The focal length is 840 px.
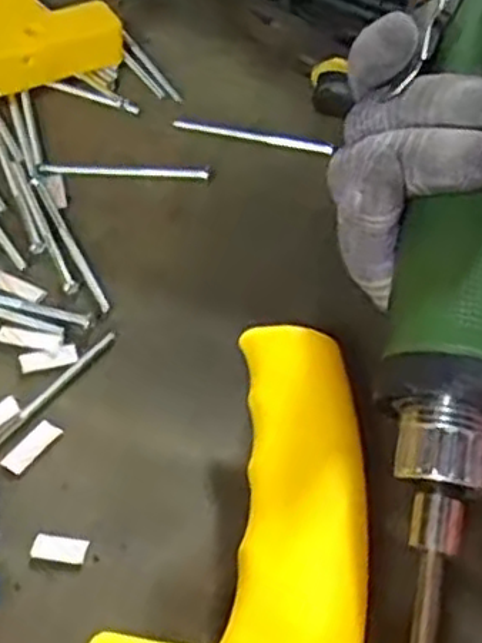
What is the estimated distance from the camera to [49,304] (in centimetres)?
31.6

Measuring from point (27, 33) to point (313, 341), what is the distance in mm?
191

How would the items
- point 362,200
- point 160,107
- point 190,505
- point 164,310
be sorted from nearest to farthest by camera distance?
point 362,200, point 190,505, point 164,310, point 160,107

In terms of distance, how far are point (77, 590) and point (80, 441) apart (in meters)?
0.048

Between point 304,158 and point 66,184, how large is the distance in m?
0.101

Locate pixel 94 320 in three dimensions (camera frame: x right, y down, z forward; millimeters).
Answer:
(-54, -1, 315)

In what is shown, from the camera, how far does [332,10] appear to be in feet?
1.298

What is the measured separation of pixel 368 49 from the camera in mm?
252

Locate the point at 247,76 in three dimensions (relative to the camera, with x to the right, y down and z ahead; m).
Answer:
(0.003, -0.112, 0.372)

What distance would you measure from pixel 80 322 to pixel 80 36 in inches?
5.34

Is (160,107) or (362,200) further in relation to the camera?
(160,107)

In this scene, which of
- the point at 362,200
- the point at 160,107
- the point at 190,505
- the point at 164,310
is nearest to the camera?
the point at 362,200

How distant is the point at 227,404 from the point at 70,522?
0.063 metres

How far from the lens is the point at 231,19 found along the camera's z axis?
1.285ft

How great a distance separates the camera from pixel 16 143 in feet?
1.162

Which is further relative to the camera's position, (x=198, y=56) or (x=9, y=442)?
(x=198, y=56)

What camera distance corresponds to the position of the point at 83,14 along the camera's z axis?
14.30 inches

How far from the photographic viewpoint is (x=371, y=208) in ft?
0.770

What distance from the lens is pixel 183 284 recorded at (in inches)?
12.62

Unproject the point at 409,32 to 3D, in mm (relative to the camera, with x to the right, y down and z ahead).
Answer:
(51, -88, 247)

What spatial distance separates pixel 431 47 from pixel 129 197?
0.143m

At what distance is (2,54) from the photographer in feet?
1.124

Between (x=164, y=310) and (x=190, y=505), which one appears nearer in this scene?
(x=190, y=505)
